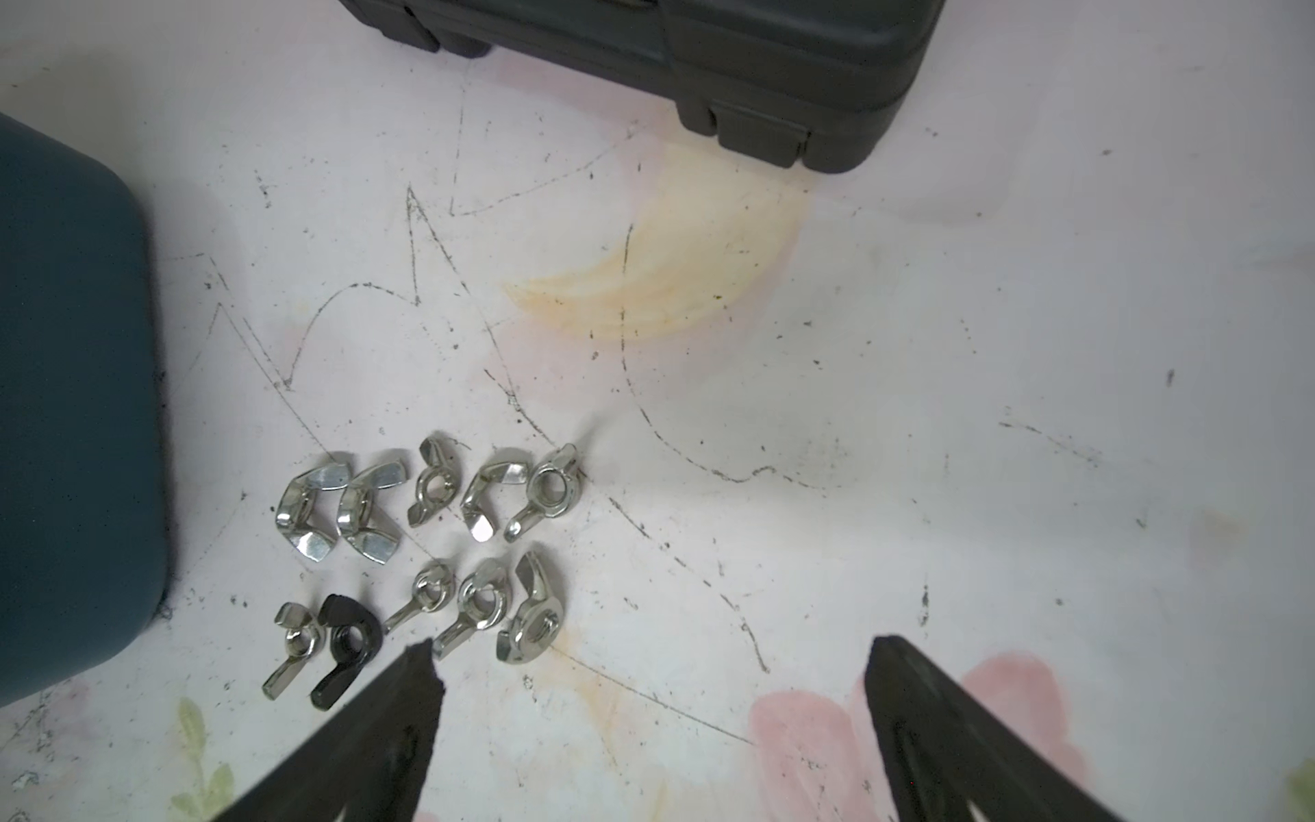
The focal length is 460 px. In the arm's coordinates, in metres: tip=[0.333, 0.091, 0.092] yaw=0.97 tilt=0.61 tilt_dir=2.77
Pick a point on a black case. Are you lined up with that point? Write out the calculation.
Black case: pixel (783, 75)
Where the gripper would land if lowered straight down: (685, 576)
Gap right in the image ~ 0.032 m
Gap up in the image ~ 0.138 m
Image right, in the arm's axes = (cos(yaw), sin(yaw)) = (cos(0.97), sin(0.97)) = (0.565, 0.825)
Image up, in the arm's axes = (-sin(yaw), cos(yaw)) = (-0.825, 0.565)
Move = gap right * image right + gap up * image up = 0.032 * (0.565, 0.825) + 0.138 * (-0.825, 0.565) = (-0.096, 0.104) m
Goal = tip + move = (0.333, 0.091) + (-0.096, 0.104) = (0.237, 0.195) m
Length of the move = sqrt((-0.096)**2 + 0.104**2) = 0.142 m
Lined up (within 0.02 m)? 0.142 >= 0.02, so no
